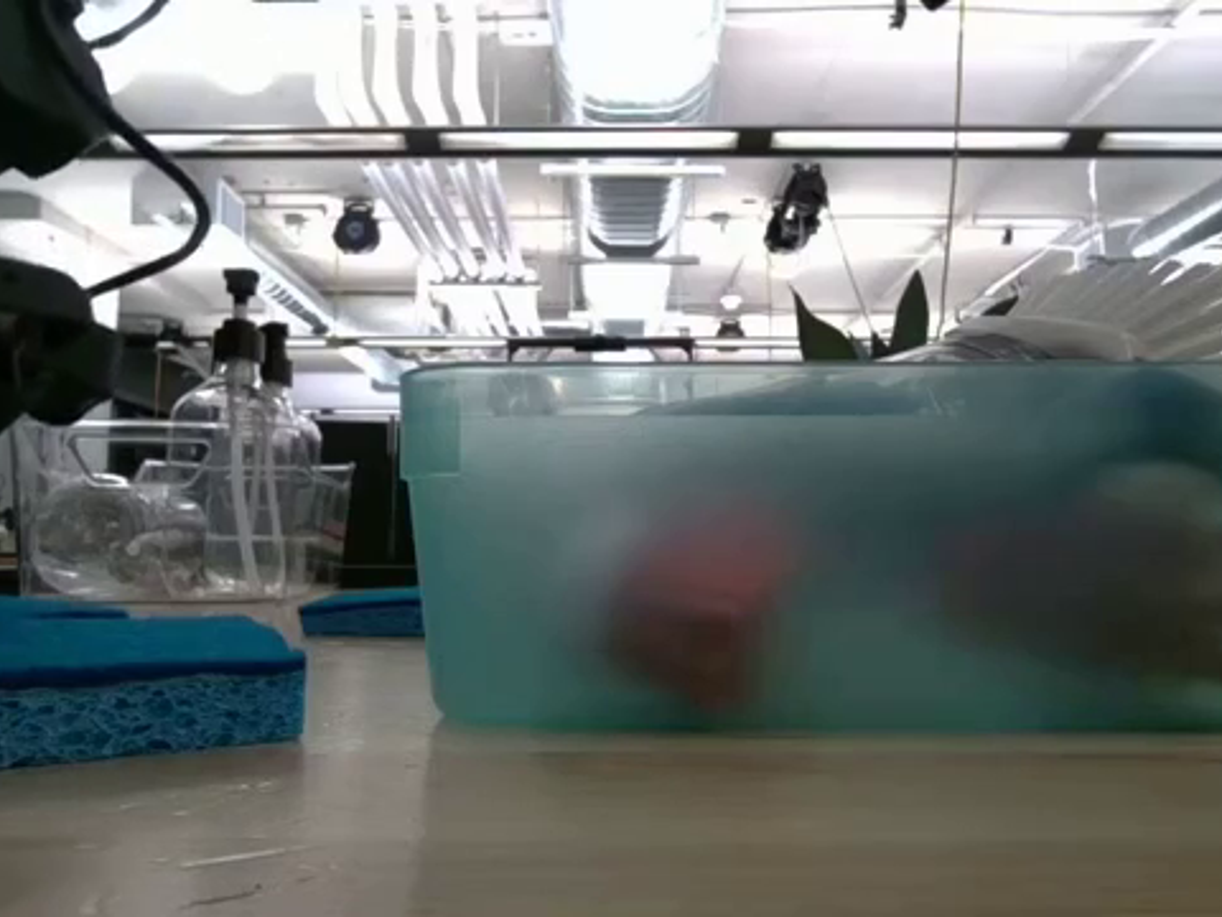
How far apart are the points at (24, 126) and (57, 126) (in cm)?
1.0
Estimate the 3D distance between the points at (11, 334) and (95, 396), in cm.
4.7
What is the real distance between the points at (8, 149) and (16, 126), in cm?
1.5
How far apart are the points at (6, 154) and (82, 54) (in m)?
0.05
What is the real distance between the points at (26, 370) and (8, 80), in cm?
12.0
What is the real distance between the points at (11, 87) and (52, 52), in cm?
3.0
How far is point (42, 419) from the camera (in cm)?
38.0
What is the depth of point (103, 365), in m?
0.37
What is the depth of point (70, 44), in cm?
32.0
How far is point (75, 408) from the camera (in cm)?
37.7
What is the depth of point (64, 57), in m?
0.31
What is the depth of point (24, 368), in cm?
34.8
